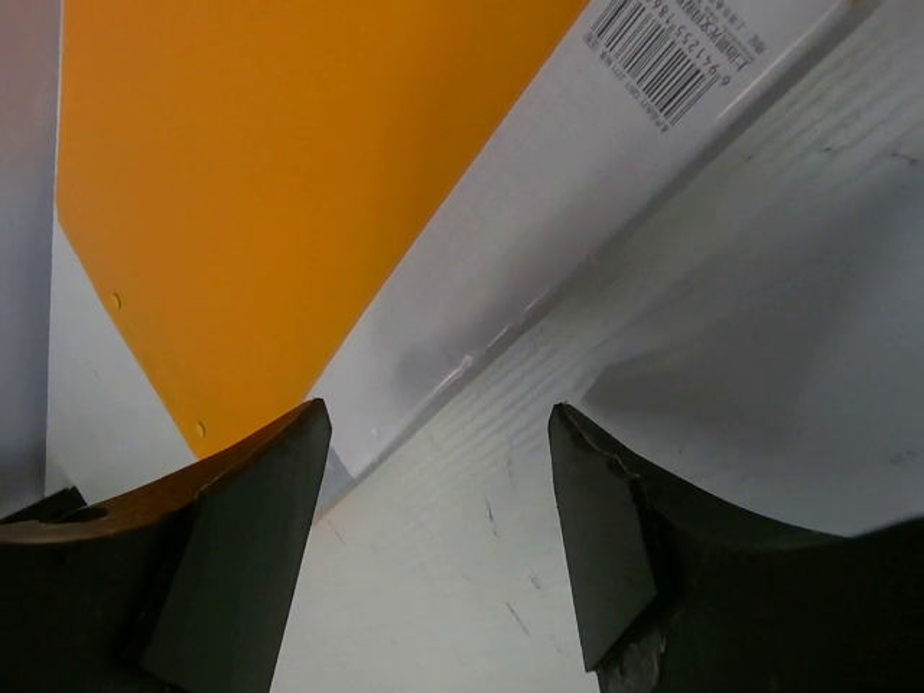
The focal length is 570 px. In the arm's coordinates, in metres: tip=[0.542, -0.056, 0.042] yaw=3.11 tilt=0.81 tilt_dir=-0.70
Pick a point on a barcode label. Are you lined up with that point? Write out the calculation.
Barcode label: at (676, 52)
Spot straight below the gripper: (491, 387)
Offset right in the picture ~ 0.044 m
Offset up in the picture ~ 0.084 m
Picture right, in the arm's axes = (cos(yaw), sin(yaw)) = (cos(3.11), sin(3.11)) = (-1.000, 0.032)
Picture up, in the arm's axes = (-sin(yaw), cos(yaw)) = (-0.032, -1.000)
Move = offset right * picture right + offset up * picture up = 0.044 * (-1.000, 0.032) + 0.084 * (-0.032, -1.000) = (-0.047, -0.083) m
New position = tip + move = (0.542, -0.056) + (-0.047, -0.083) = (0.495, -0.139) m
Length of the move = sqrt((-0.047)**2 + (-0.083)**2) = 0.095 m
Lined up (within 0.02 m)? 0.095 >= 0.02, so no
